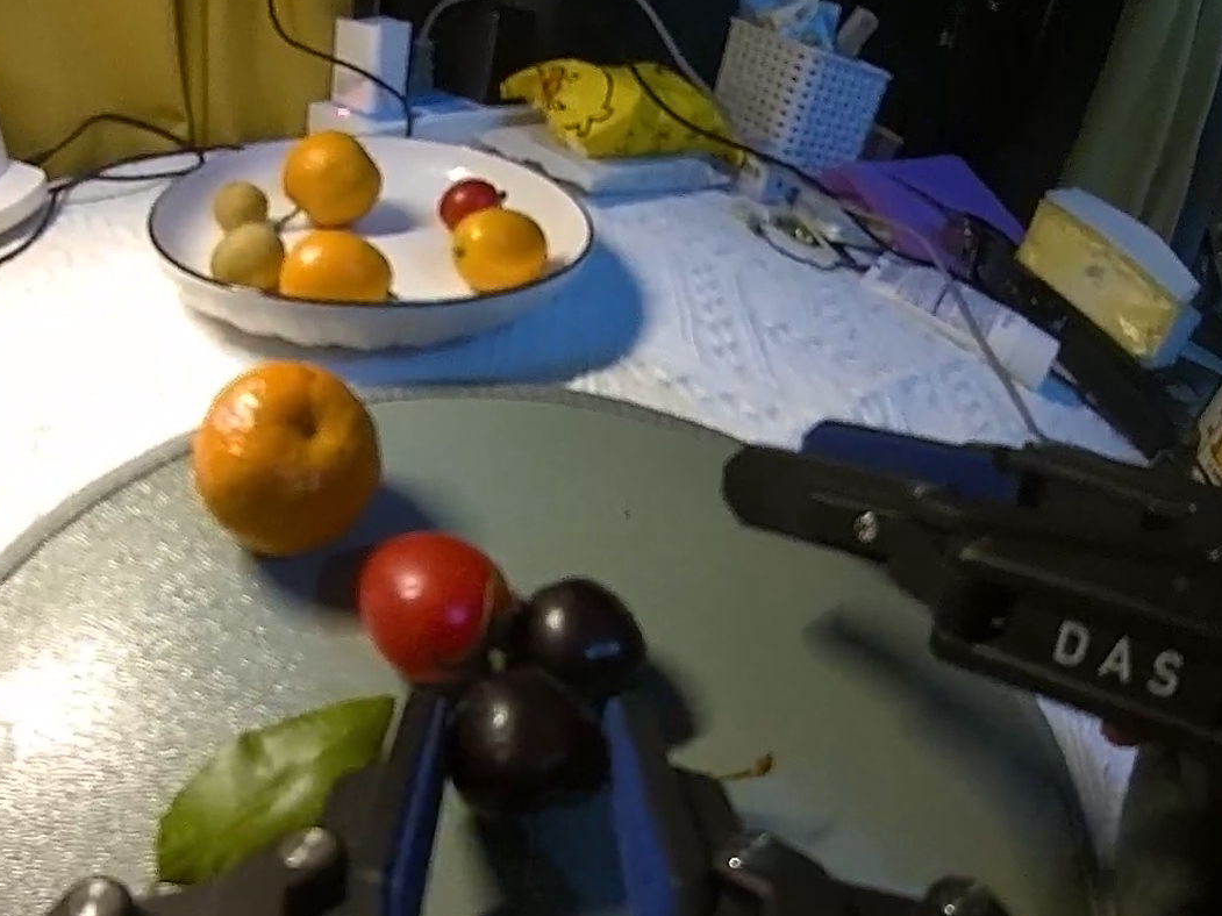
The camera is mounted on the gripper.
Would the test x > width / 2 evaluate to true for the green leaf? no
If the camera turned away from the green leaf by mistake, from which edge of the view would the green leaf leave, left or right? left
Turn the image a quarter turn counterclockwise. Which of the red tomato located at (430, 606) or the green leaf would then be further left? the red tomato
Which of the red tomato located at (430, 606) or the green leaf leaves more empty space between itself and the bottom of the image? the red tomato
